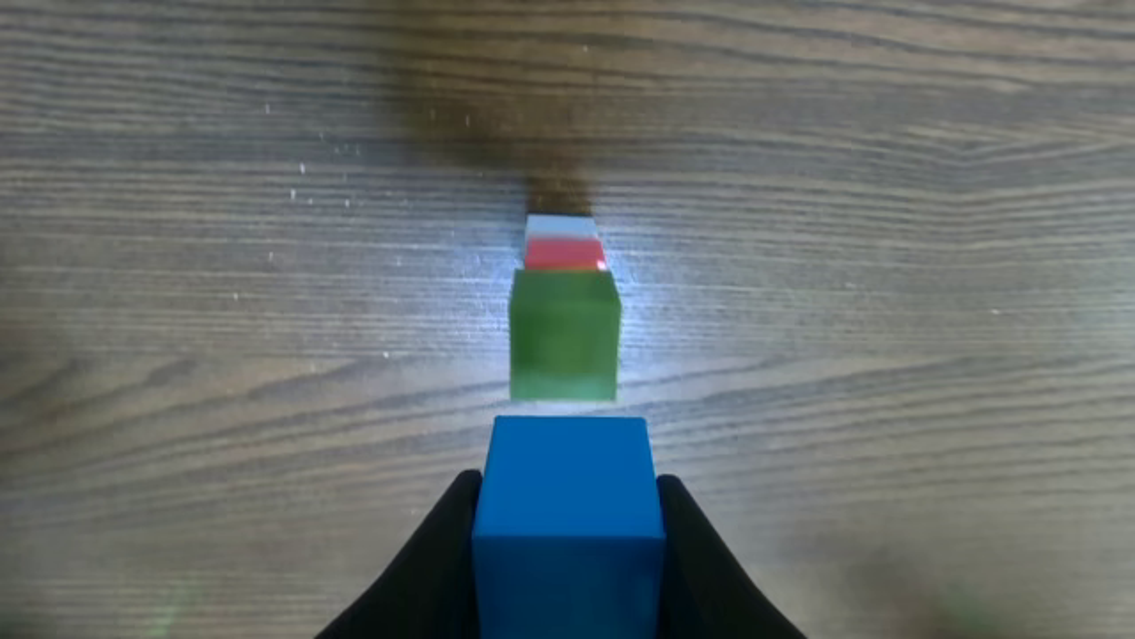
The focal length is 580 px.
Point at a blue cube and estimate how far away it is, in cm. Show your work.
Position in the image: (570, 538)
Endpoints: (474, 528), (662, 528)
Apparent span = 662 − 474 = 188 px
Actual span ≈ 2.5 cm
Distance = focal length × actual span / apparent span = 580 × 2.5 / 188 = 7.7 cm
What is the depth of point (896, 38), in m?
0.21
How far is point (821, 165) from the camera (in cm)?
22.2
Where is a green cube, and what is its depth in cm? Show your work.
Position in the image: (564, 309)
Endpoints: (564, 272), (564, 398)
Apparent span = 398 − 272 = 126 px
Actual span ≈ 3.2 cm
Distance = focal length × actual span / apparent span = 580 × 3.2 / 126 = 14.7 cm
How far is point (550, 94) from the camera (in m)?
0.21
